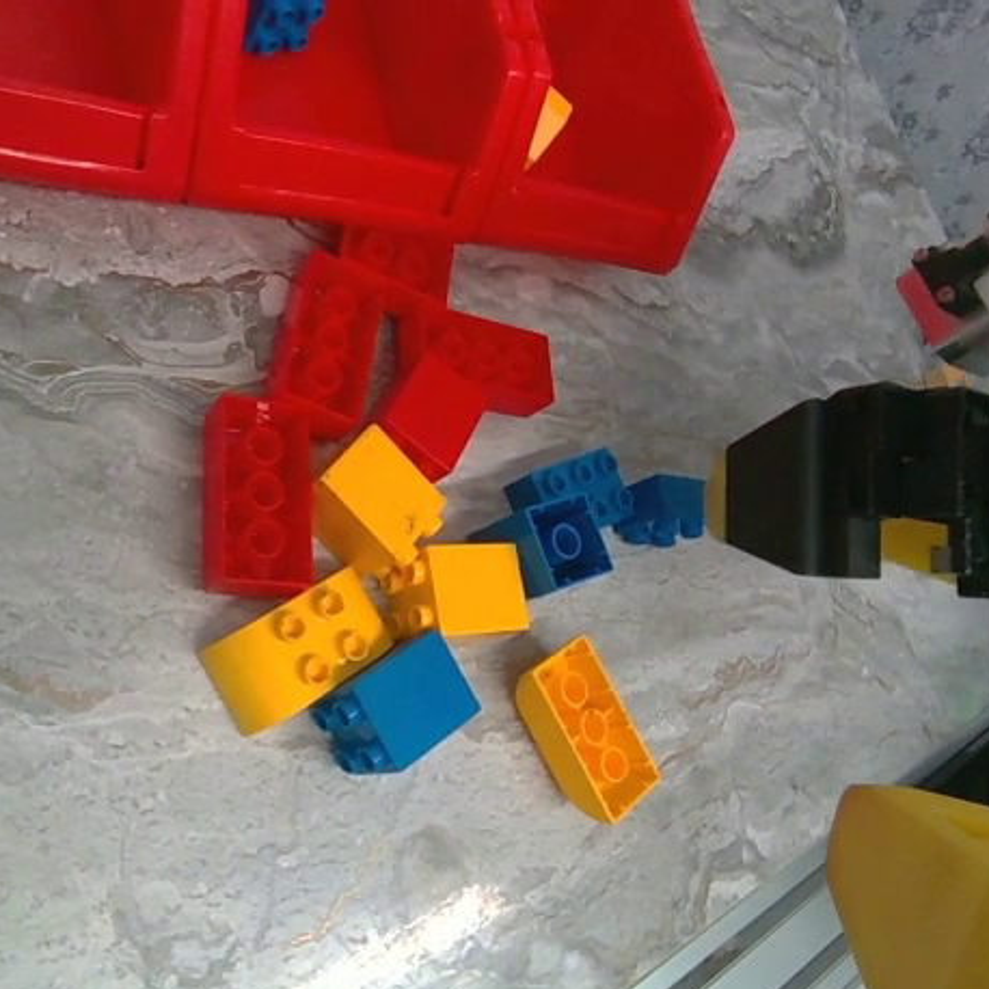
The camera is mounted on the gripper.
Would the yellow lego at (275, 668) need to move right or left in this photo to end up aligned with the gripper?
right
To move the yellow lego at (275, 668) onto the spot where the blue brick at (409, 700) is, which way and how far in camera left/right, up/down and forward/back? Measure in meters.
right 0.042, then down 0.011, then forward 0.006
